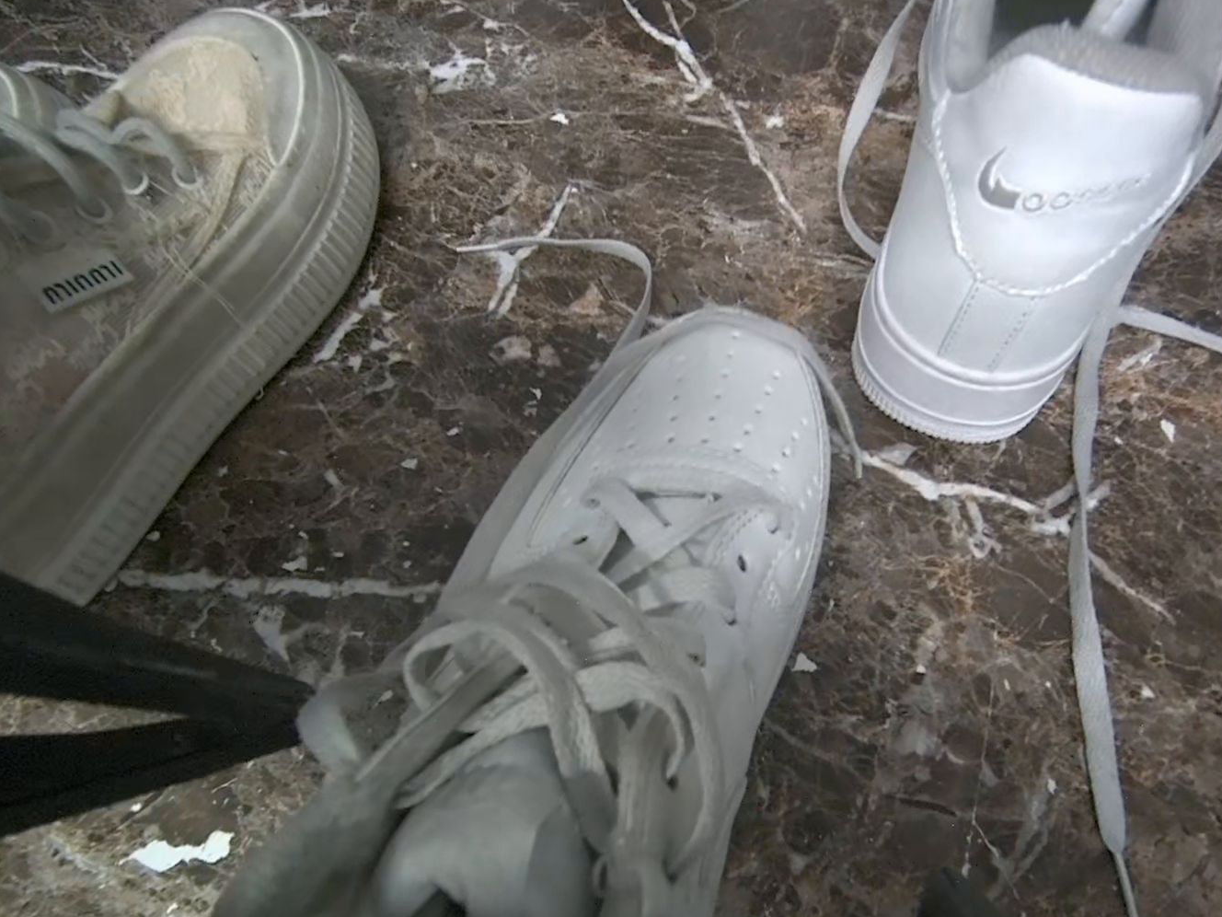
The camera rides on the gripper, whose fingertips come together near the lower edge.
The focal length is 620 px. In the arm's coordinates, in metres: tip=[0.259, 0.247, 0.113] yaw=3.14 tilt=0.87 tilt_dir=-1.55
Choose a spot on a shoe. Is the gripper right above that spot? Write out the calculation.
Shoe: pixel (88, 268)
Where the gripper would land: (709, 871)
Gap right in the picture ≈ -0.193 m
Gap up in the picture ≈ 0.160 m
Picture right, in the arm's axes = (cos(yaw), sin(yaw)) = (cos(3.14), sin(3.14)) = (-1.000, 0.002)
Picture up, in the arm's axes = (-sin(yaw), cos(yaw)) = (-0.002, -1.000)
Move = gap right * picture right + gap up * picture up = -0.193 * (-1.000, 0.002) + 0.160 * (-0.002, -1.000) = (0.193, -0.160) m
Goal = tip + move = (0.259, 0.247) + (0.193, -0.160) = (0.452, 0.087) m
Length of the move = sqrt(0.193^2 + (-0.160)^2) = 0.251 m
Lined up (within 0.02 m)? 0.251 >= 0.02, so no
